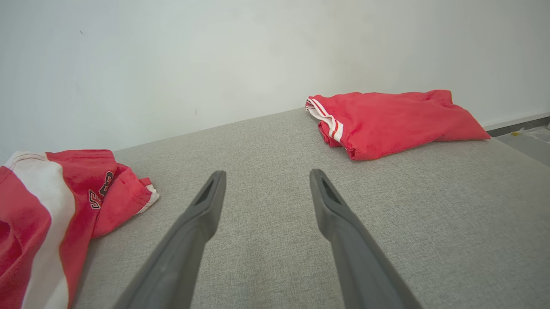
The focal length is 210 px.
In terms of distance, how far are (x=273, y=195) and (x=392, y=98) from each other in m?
0.257

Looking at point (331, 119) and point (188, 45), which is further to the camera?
point (188, 45)

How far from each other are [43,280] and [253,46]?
0.554 metres

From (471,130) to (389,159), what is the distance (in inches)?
4.92

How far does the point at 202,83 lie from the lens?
549 millimetres

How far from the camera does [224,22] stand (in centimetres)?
48.8

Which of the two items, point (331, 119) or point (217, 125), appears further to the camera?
point (217, 125)

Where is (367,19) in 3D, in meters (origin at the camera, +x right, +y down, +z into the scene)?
(0.232, -0.378, 0.517)

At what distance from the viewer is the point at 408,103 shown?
0.310m

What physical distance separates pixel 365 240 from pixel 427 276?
0.125 metres

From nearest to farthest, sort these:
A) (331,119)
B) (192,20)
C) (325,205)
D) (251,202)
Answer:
(325,205)
(251,202)
(331,119)
(192,20)

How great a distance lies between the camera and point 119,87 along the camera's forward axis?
529mm

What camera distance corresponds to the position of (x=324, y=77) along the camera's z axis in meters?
0.577

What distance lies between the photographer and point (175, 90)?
0.550 m

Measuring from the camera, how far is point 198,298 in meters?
0.160

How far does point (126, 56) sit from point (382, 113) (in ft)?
1.910

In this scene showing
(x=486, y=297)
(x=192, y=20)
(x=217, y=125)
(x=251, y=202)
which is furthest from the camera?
(x=217, y=125)

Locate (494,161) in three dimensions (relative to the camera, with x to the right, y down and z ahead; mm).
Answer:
(250, -10, 228)

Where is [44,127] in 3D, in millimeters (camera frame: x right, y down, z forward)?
(-634, -118, 552)

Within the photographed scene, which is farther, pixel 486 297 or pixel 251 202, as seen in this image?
pixel 251 202

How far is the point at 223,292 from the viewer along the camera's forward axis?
6.39 inches

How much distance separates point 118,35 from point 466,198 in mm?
703

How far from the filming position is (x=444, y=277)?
145 millimetres
